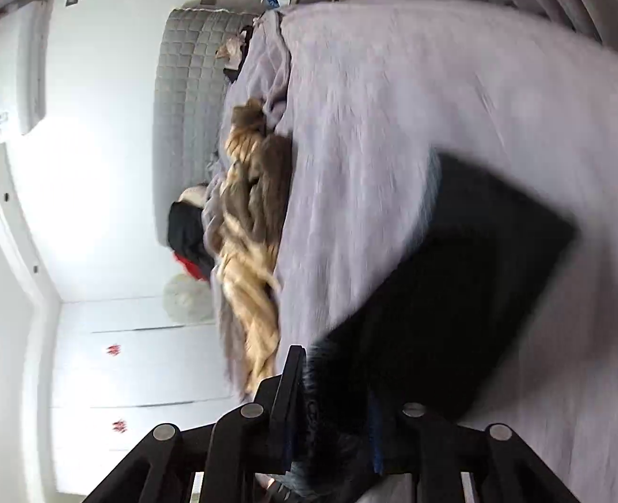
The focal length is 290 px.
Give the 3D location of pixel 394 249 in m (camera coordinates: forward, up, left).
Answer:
(0.275, 0.003, -0.083)

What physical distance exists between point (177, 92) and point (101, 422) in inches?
100.43

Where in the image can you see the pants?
[456, 289]

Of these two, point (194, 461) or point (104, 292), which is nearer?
point (194, 461)

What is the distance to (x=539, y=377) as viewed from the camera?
12.6 cm

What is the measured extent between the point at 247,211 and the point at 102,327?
2582mm

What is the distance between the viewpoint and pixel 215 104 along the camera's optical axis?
143.6 cm

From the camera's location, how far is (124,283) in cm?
239.5

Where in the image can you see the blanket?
(479, 99)

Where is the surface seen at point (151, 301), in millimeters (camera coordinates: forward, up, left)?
(2554, -455, 1560)

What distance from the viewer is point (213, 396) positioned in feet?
7.253

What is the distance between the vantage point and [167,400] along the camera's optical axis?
206.0cm

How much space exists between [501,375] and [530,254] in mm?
85

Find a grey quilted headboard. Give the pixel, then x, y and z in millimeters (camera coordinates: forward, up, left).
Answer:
[190, 90], at (1349, 898, 666)

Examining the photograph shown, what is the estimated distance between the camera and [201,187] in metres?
1.681

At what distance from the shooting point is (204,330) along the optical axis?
8.392ft

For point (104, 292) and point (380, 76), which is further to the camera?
point (104, 292)

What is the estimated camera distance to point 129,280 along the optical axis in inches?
94.65

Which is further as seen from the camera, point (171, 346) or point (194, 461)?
point (171, 346)

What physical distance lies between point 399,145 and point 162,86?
162.5 centimetres
